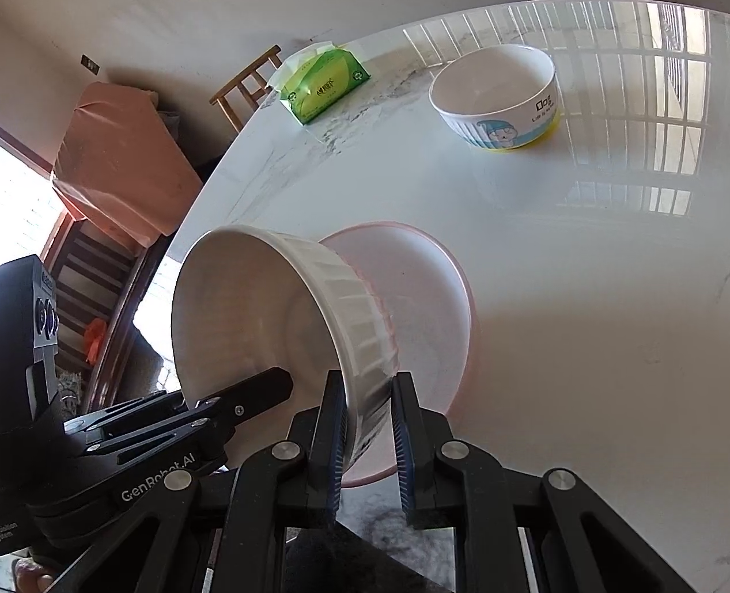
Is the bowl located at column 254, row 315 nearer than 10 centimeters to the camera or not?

no

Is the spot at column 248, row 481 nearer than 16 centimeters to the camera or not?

yes

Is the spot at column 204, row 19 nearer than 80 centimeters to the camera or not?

no

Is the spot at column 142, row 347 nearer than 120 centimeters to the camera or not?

no

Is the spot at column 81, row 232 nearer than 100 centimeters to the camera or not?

no

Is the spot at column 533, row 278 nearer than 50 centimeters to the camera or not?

yes

